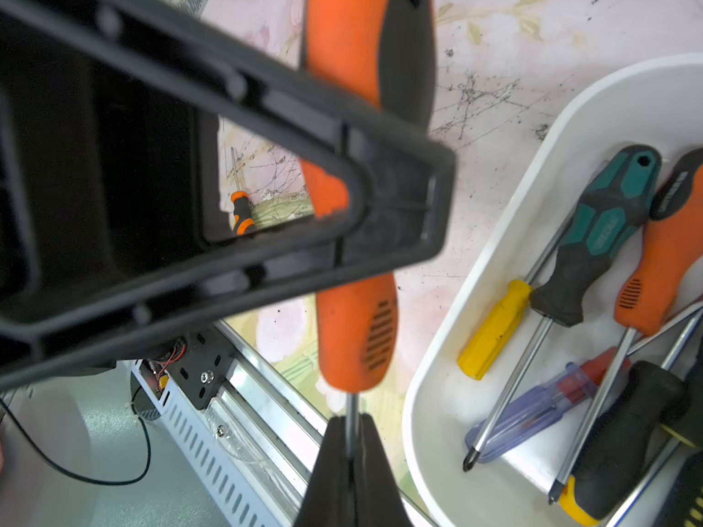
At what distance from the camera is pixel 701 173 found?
0.164 m

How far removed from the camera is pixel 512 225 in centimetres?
17.3

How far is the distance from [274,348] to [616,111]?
0.305m

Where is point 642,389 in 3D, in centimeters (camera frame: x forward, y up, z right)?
(16.7, -6.2, 15.4)

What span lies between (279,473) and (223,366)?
10.9cm

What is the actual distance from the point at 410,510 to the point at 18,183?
26.9 cm

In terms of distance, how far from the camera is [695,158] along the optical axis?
0.169 meters

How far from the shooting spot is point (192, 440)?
324 millimetres

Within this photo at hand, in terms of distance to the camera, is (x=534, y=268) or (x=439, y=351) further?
(x=534, y=268)

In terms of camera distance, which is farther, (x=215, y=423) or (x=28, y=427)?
(x=28, y=427)

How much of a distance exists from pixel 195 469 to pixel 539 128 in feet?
1.401

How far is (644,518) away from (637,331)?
9.2 centimetres

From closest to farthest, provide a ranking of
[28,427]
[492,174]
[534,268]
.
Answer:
[534,268] < [492,174] < [28,427]

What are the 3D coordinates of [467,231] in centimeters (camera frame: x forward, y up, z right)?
(24.2, 2.4, 9.1)

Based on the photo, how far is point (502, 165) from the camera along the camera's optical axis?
240 mm

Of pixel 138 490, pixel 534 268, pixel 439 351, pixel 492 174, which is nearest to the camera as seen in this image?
pixel 439 351

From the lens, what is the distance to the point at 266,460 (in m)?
0.284

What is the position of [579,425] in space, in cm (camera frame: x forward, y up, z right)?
(19.0, -9.1, 13.7)

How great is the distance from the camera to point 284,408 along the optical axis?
0.289 metres

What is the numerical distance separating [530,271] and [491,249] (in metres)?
0.064

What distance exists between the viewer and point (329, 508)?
2.44 inches

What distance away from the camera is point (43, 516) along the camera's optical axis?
0.417 m

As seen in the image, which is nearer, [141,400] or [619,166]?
[619,166]
